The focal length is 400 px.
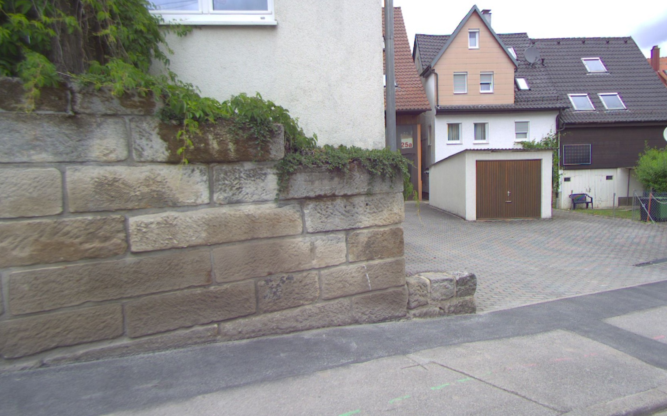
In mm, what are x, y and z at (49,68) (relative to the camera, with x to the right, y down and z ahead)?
(-2068, -975, 2967)

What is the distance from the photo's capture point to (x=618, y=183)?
22.0m

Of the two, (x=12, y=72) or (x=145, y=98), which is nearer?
(x=12, y=72)

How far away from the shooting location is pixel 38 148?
275 cm

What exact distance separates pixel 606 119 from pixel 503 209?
1184cm

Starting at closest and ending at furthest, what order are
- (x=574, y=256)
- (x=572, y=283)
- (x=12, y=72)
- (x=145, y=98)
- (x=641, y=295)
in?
(x=12, y=72)
(x=145, y=98)
(x=641, y=295)
(x=572, y=283)
(x=574, y=256)

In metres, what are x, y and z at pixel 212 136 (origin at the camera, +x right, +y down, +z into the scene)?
(-0.97, -0.55, 3.25)

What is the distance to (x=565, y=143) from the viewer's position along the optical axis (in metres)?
21.7

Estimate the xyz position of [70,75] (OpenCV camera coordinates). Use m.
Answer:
(-2.06, -1.00, 3.19)

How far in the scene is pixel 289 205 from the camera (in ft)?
11.7

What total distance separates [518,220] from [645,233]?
11.7 ft

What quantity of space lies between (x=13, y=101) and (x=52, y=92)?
221 millimetres

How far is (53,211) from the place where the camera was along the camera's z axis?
2.81m

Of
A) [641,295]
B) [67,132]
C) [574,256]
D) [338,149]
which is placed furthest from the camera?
[574,256]

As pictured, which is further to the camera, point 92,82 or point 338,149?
point 338,149

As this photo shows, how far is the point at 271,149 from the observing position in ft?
11.3

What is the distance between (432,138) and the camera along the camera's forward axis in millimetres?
21658

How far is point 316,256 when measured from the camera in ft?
12.1

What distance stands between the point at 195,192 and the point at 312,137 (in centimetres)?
137

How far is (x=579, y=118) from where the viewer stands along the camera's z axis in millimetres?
21400

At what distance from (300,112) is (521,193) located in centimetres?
1266

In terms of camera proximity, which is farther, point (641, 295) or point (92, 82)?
point (641, 295)

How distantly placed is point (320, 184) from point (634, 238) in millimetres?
10774
